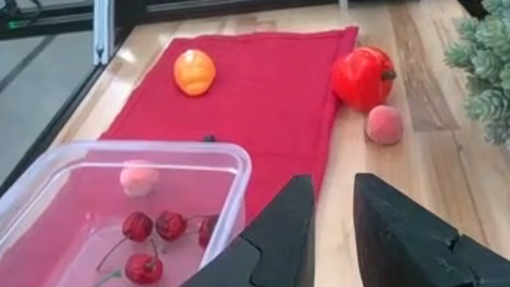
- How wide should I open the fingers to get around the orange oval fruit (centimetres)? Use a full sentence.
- Width-wise, the orange oval fruit comes in at 4.3 cm.
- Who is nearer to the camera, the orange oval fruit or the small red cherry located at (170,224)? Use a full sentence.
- Comparing how far the orange oval fruit and the small red cherry located at (170,224) are from the camera, the nearer is the small red cherry.
